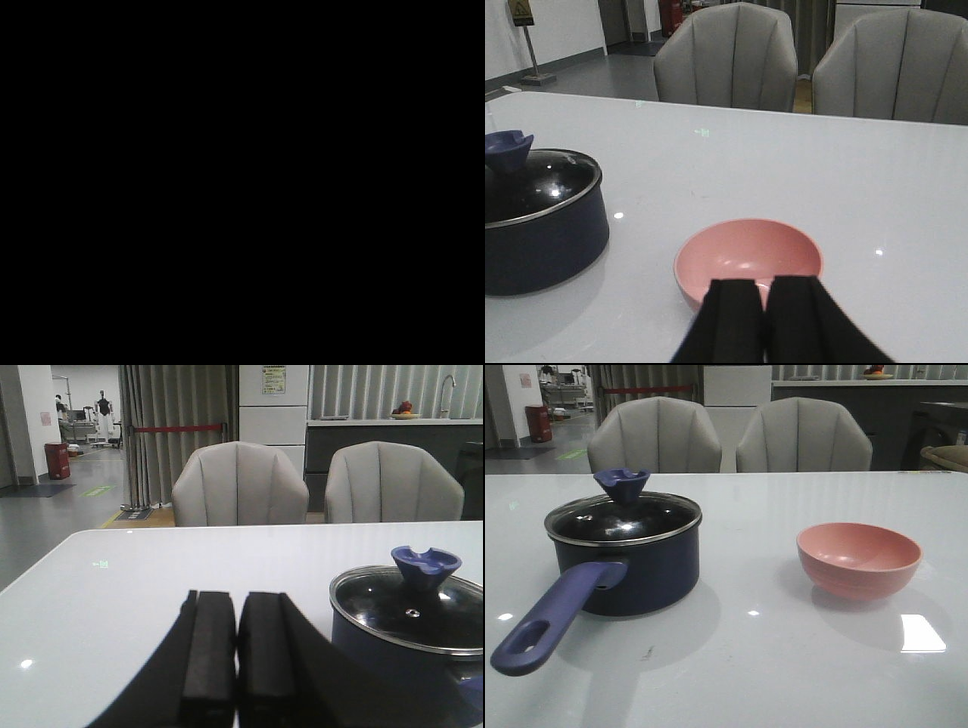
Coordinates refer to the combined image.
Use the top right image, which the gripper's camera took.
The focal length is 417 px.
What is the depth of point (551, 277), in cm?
43.0
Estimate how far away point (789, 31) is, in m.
1.326
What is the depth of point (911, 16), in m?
1.236
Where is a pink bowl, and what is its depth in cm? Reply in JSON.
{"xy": [749, 259], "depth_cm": 43.6}
